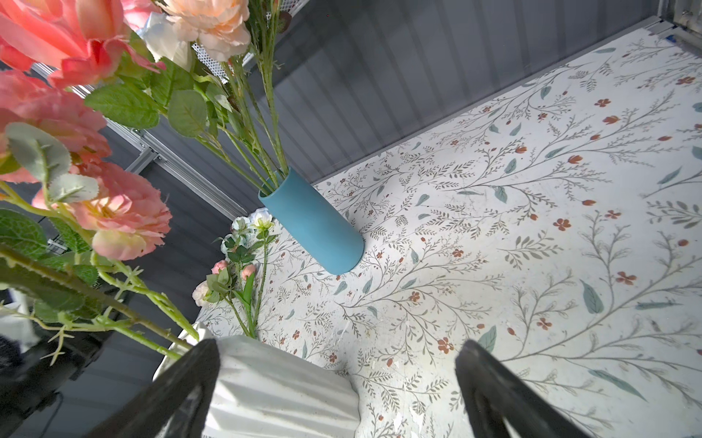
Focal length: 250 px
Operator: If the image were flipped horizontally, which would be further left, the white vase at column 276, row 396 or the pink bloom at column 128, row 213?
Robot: the white vase
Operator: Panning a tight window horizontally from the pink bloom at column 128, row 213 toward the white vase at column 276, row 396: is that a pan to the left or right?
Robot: right
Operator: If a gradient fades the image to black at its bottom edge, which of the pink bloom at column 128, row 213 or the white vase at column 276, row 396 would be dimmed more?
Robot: the white vase
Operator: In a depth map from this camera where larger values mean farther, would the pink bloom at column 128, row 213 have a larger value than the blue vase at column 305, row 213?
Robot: no
